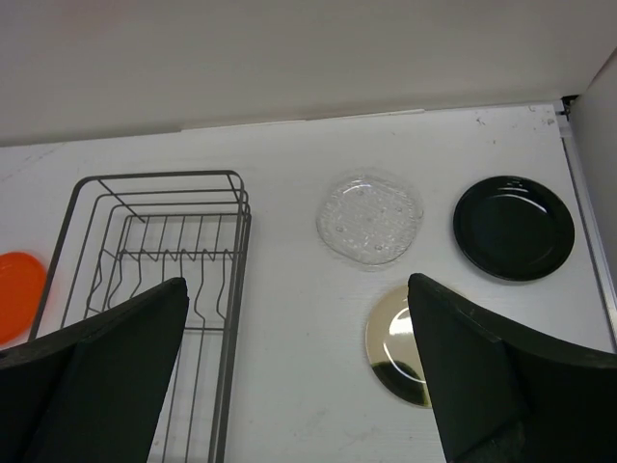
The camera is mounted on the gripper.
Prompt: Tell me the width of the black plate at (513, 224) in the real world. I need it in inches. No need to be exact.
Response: 6 inches.

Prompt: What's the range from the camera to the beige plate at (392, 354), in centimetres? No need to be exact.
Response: 48 centimetres.

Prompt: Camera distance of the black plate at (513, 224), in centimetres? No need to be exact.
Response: 51 centimetres.

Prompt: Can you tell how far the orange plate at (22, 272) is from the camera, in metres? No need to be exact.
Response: 0.62 metres.

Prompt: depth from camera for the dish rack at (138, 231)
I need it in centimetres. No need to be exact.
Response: 62 centimetres.

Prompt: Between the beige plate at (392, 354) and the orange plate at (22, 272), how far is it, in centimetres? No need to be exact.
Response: 60 centimetres.

